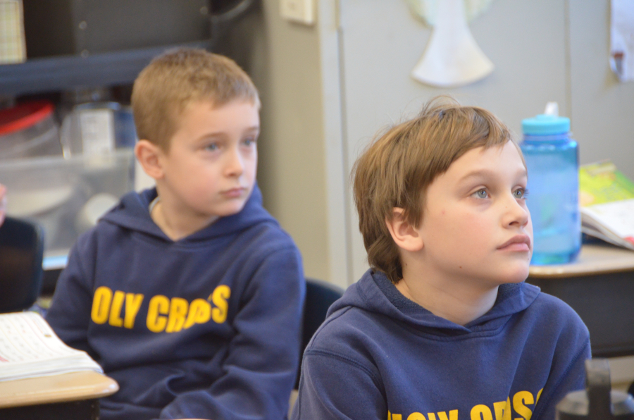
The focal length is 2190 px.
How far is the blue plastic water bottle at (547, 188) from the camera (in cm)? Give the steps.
Edges: (546, 114), (558, 263)
True size ≈ 20.8 cm
Size in pixels = √((558 - 546)² + (263 - 114)²) = 149 px
Depth = focal length · true size / size in pixels = 2190 · 20.8 / 149 = 305.7 cm
